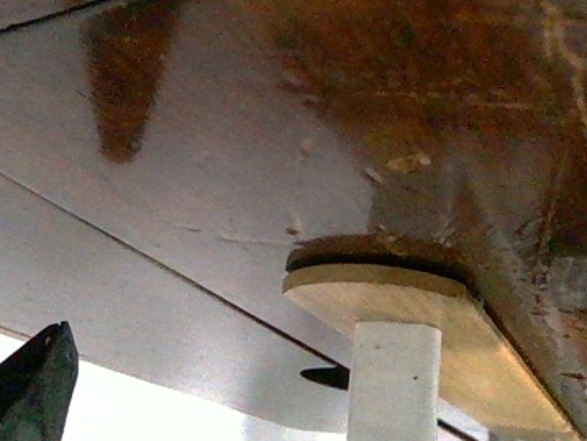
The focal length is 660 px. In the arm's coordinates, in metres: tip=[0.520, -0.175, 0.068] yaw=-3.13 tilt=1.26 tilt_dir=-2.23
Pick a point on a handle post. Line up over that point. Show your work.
Handle post: pixel (395, 422)
Spot straight below the gripper: (325, 331)
Gap right in the picture ≈ 0.010 m
Gap up in the picture ≈ -0.014 m
Picture right, in the arm's axes = (cos(yaw), sin(yaw)) = (cos(-3.13), sin(-3.13)) = (-1.000, -0.012)
Picture up, in the arm's axes = (-sin(yaw), cos(yaw)) = (0.012, -1.000)
Move = gap right × picture right + gap up × picture up = 0.010 × (-1.000, -0.012) + (-0.014) × (0.012, -1.000) = (-0.010, 0.014) m
New position = tip + move = (0.520, -0.175) + (-0.010, 0.014) = (0.510, -0.161) m
Length of the move = √((-0.010)² + 0.014²) = 0.017 m
Lined up before moving (within 0.02 m)? 0.017 < 0.02, so yes
